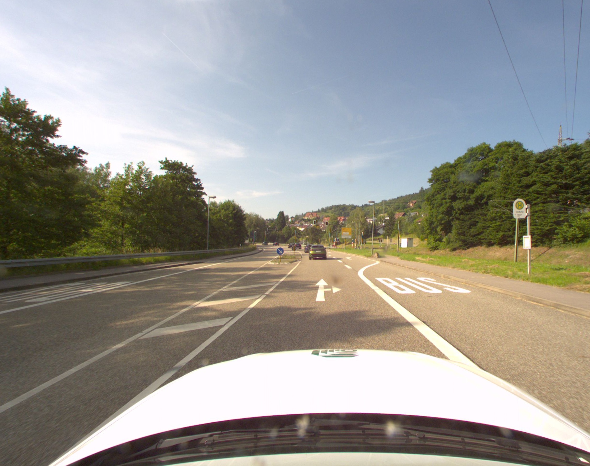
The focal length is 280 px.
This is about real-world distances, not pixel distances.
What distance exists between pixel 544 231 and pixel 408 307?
120ft

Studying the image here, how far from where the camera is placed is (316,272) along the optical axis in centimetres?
1565

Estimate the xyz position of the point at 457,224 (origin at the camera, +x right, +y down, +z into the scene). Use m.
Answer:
(29.99, -1.57, 47.68)

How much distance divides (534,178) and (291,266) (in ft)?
109

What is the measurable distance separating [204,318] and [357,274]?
9.48 metres

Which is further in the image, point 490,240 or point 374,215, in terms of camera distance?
point 490,240

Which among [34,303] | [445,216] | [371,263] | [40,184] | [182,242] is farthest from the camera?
[445,216]

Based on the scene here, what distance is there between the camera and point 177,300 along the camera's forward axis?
872cm

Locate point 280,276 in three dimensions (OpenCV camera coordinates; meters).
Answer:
(-0.60, 2.17, 14.09)

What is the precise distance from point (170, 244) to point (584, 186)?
46085 mm

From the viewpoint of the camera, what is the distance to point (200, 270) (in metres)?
19.1

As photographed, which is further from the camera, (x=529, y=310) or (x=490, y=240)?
(x=490, y=240)

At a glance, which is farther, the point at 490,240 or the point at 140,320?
the point at 490,240

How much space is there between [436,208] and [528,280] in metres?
47.4

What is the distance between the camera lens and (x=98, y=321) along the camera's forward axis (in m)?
6.59

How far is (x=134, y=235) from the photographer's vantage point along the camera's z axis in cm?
2588

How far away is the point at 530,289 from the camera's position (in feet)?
25.5

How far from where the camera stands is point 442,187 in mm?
51689

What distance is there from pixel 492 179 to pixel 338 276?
45.3m

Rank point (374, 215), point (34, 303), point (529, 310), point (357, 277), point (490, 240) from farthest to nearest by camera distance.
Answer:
point (490, 240) → point (374, 215) → point (357, 277) → point (34, 303) → point (529, 310)

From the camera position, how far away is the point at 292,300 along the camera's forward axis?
7936 mm

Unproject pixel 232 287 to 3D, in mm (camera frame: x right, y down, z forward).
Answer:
(-2275, 2052, 10847)

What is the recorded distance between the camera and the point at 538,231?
3089cm
